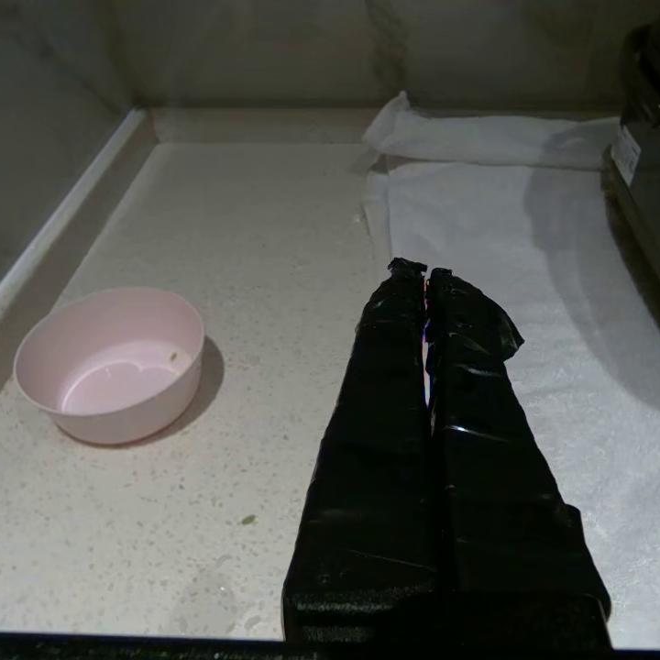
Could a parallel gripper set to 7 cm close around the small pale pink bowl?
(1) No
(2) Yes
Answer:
1
